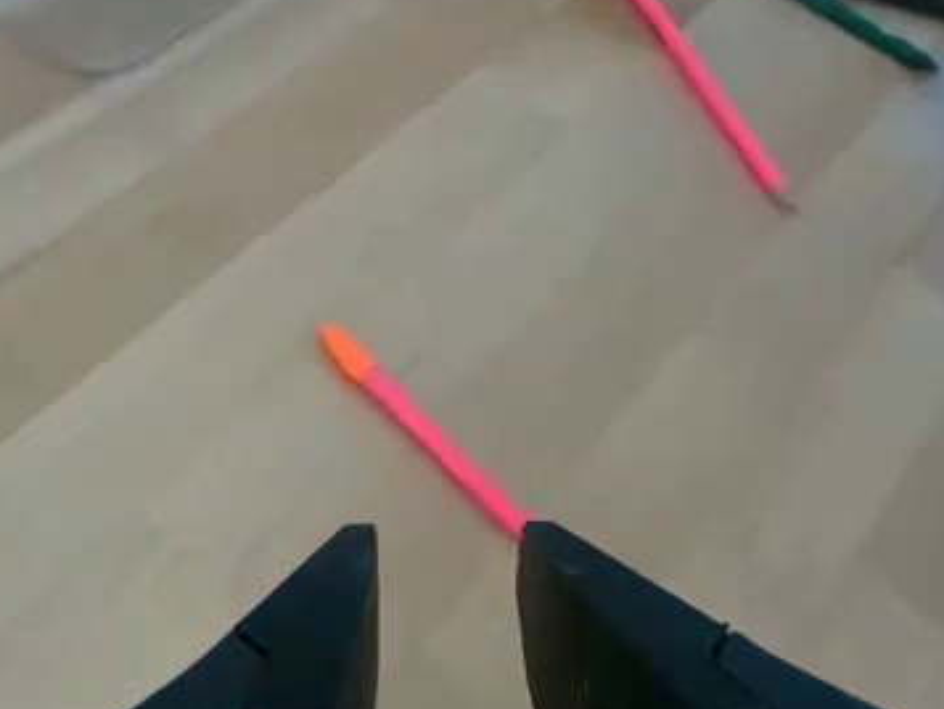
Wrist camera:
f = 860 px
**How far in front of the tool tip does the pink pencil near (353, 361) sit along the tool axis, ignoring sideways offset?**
Around 0.197 m

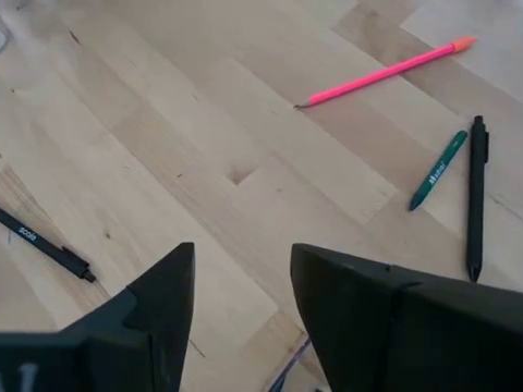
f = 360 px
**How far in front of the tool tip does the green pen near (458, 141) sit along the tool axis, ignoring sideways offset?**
Around 0.210 m

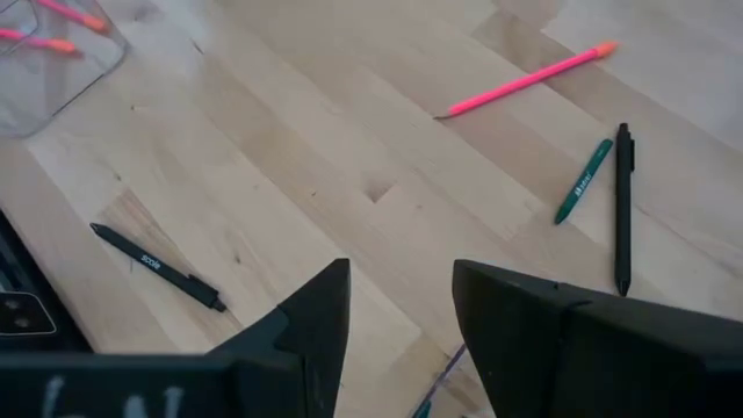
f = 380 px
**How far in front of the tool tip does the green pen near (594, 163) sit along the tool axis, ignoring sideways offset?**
Around 0.211 m

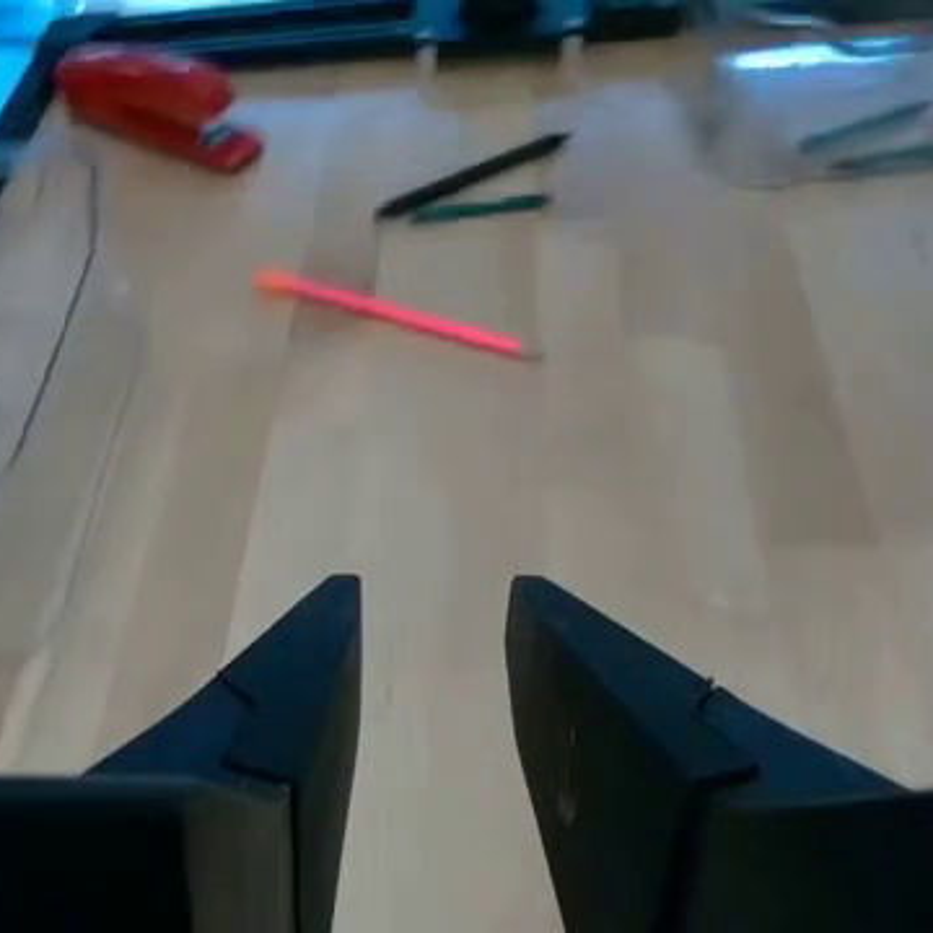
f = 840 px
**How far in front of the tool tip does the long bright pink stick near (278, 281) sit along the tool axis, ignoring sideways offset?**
Around 0.424 m

